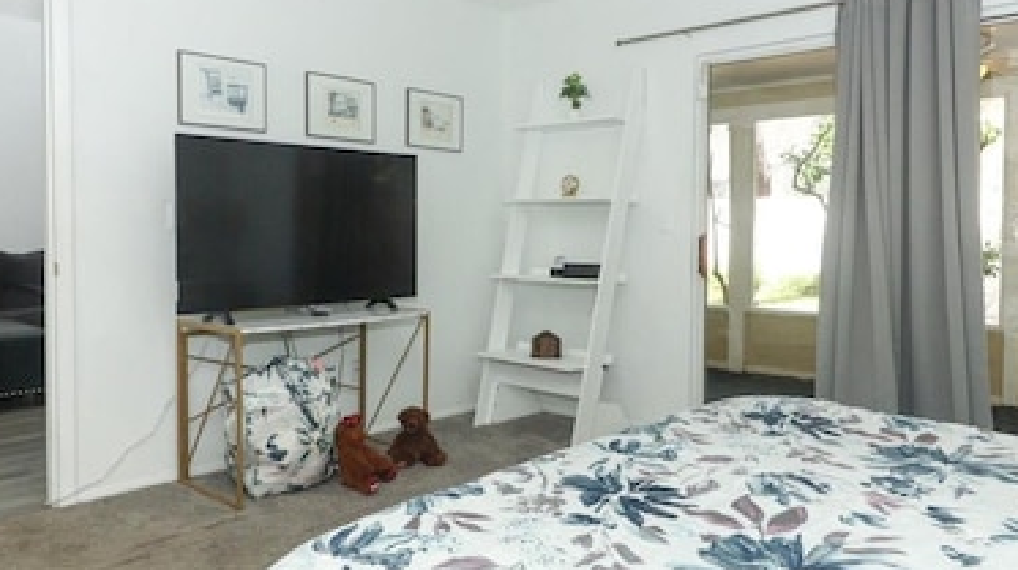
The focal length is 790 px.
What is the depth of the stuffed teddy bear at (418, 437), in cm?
365.6
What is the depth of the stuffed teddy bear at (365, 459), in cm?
336.3
